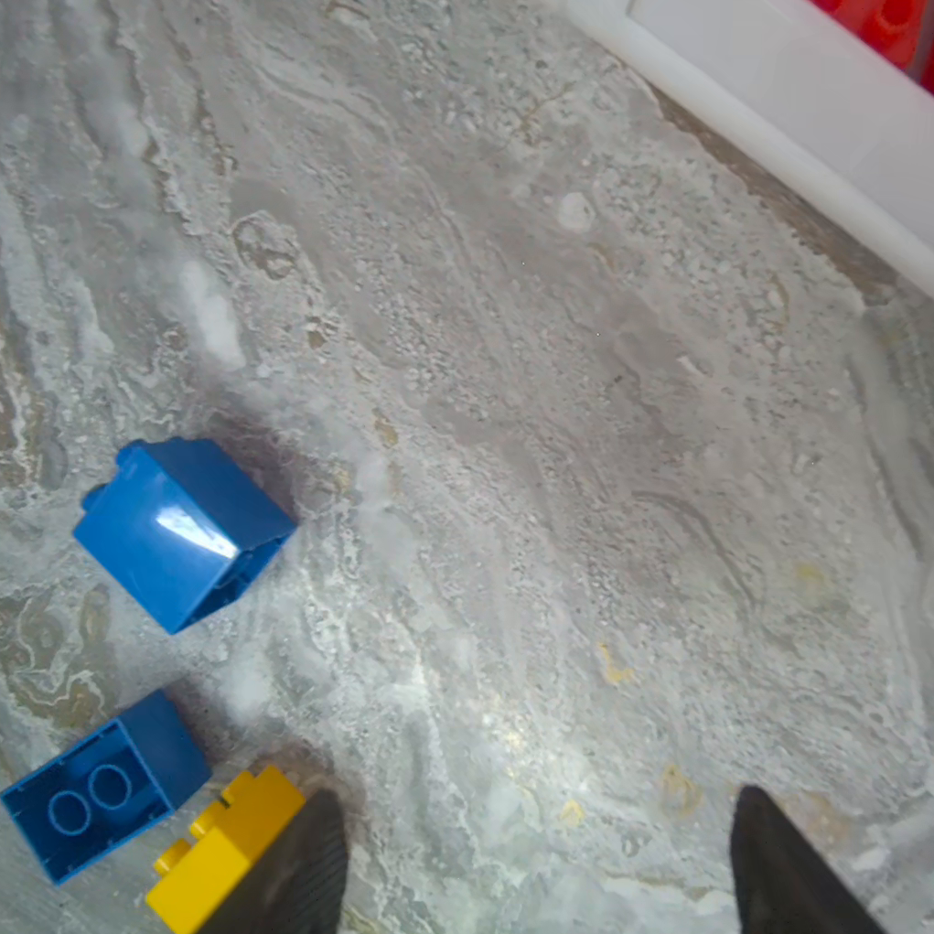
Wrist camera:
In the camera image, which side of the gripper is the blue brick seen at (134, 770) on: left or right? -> left
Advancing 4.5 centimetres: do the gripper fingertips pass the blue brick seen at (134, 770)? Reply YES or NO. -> NO
